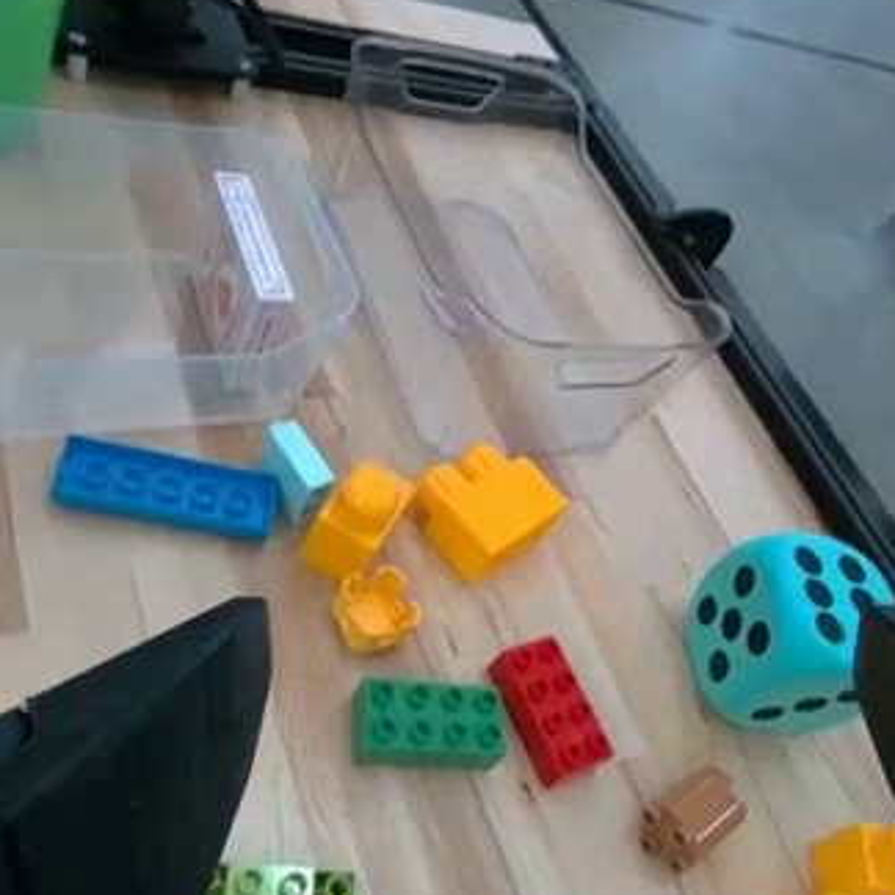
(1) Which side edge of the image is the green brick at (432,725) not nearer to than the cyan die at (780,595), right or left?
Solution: right
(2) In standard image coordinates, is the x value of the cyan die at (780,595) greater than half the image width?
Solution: yes
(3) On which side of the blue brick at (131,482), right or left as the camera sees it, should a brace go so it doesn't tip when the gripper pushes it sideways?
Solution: left
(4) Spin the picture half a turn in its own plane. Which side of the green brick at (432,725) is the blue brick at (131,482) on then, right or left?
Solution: right
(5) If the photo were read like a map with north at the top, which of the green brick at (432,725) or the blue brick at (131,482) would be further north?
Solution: the blue brick
